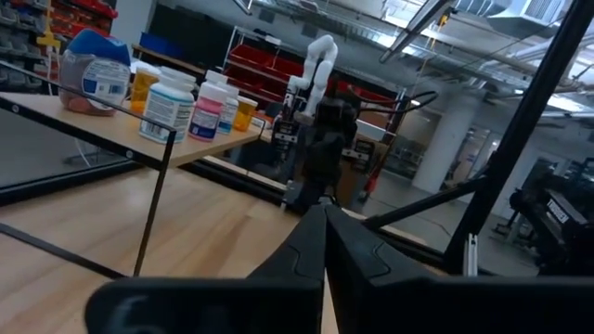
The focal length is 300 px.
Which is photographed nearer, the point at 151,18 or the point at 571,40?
the point at 571,40

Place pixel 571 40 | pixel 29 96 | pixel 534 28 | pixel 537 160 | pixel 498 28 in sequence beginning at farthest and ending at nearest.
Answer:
pixel 537 160, pixel 498 28, pixel 534 28, pixel 571 40, pixel 29 96

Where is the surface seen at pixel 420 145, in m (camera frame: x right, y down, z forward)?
(1.860, -0.373, 4.572)

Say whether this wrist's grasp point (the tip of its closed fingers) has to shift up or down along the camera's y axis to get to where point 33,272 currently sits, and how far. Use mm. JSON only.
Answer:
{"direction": "down", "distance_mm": 83}

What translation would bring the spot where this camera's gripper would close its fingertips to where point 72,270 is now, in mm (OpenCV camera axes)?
(-249, 88, 205)

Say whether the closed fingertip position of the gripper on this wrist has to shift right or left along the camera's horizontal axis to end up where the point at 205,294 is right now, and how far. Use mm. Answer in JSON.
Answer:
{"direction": "left", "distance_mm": 21}

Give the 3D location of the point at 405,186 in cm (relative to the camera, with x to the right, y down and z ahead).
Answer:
(171.1, 27.9, 483.7)

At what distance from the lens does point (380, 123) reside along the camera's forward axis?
273.4cm

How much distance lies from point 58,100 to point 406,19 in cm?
463.9

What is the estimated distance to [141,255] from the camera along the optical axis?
0.320 metres

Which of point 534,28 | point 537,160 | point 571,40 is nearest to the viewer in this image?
point 571,40

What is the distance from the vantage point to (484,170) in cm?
65.3

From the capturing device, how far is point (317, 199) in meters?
0.723

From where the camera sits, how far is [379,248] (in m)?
0.072

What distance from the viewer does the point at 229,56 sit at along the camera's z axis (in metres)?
4.172

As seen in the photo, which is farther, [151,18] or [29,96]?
[151,18]

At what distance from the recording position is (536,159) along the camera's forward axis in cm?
422.9

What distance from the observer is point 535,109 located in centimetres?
60.0

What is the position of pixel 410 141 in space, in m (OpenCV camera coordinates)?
(1.699, -0.429, 4.563)

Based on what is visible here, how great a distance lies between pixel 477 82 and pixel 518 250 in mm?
2440

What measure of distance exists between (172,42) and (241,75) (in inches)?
45.76

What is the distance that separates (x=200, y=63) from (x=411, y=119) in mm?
3197

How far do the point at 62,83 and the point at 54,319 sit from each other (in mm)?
252

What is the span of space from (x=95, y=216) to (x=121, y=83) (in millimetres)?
190

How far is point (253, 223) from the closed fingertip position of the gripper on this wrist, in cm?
49.4

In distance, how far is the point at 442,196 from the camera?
666 mm

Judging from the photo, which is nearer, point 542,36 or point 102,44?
point 102,44
